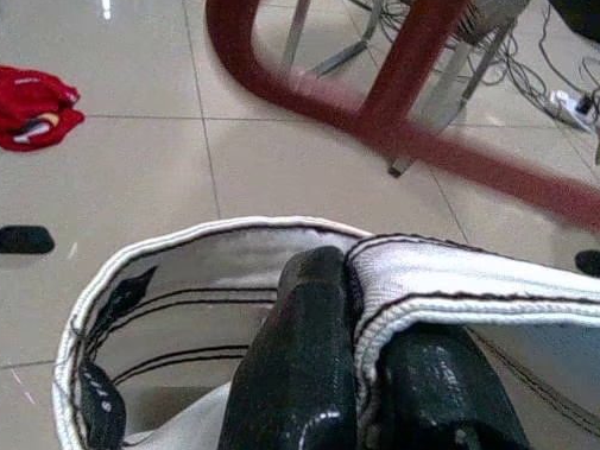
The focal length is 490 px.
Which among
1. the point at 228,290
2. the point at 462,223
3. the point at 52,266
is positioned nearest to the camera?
the point at 228,290

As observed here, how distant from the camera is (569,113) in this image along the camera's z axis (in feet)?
4.739

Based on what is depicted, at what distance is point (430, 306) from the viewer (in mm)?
62

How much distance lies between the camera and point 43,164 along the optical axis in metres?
0.953

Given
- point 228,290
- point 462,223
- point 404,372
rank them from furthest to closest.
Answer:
point 462,223, point 228,290, point 404,372

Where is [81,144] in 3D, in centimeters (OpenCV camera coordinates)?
(-45.5, -16.8, 100.2)

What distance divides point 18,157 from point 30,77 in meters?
0.193

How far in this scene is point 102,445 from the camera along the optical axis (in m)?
0.090

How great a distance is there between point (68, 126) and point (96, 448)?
41.27 inches

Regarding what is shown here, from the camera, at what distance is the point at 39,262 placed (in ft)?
2.747

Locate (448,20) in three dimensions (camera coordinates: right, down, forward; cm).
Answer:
(4.4, -6.1, 14.1)

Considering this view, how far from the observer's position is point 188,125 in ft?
3.607

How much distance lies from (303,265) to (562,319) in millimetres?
38

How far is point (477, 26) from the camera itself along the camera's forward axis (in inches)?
33.88

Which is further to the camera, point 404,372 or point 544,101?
point 544,101

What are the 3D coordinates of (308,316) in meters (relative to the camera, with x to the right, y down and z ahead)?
(0.001, 0.012, 0.062)

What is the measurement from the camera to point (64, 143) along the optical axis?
994 mm

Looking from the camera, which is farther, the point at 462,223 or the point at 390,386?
the point at 462,223

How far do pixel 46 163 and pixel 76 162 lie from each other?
54 millimetres

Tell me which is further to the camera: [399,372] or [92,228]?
[92,228]

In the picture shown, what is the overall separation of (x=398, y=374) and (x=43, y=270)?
35.48 inches

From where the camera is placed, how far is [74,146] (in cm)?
99.3

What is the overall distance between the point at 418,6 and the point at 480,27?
2.723 ft
